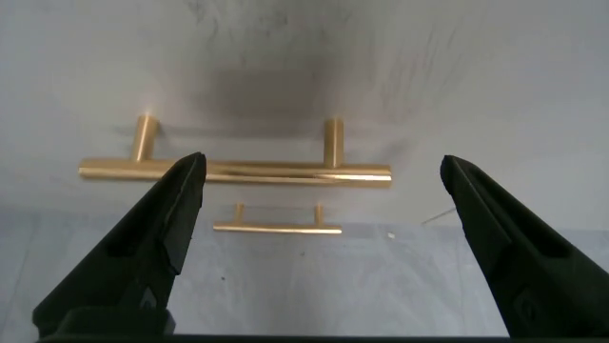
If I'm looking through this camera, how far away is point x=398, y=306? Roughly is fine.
around 47 cm
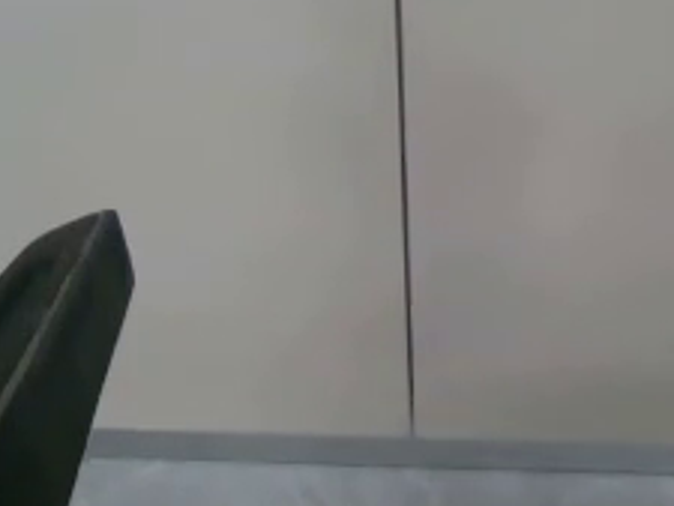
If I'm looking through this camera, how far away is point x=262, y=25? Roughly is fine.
around 46 cm
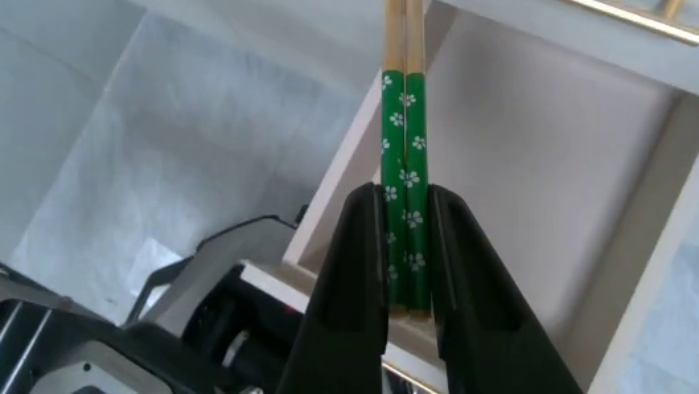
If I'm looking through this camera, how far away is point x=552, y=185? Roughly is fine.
around 52 cm
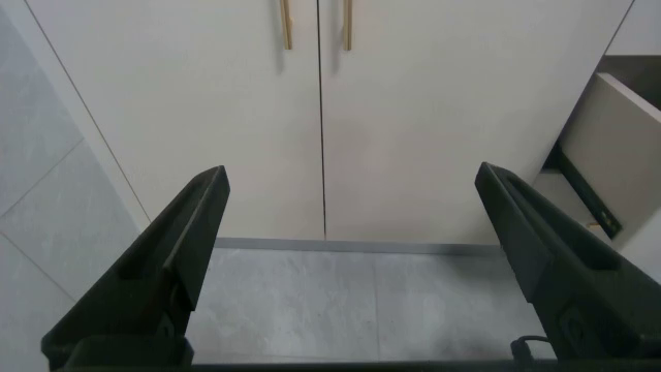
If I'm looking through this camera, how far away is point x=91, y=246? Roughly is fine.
around 55 cm
